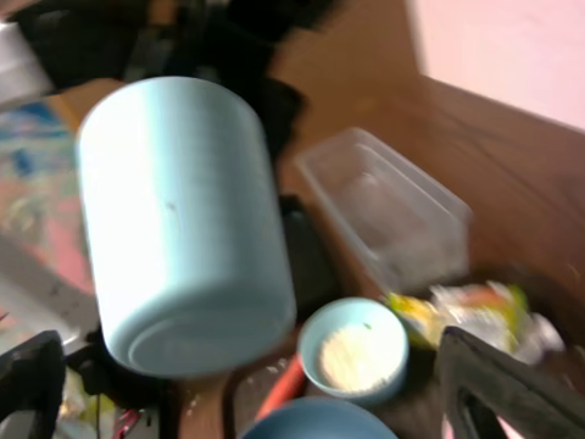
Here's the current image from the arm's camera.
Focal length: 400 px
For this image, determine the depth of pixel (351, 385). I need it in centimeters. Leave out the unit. 45.6
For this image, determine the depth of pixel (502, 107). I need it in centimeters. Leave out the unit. 79.5
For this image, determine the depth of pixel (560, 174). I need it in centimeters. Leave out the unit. 60.8
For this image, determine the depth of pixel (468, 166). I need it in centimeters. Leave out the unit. 69.7
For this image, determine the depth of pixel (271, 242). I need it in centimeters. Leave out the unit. 12.8
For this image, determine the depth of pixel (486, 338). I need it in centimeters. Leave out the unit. 42.3
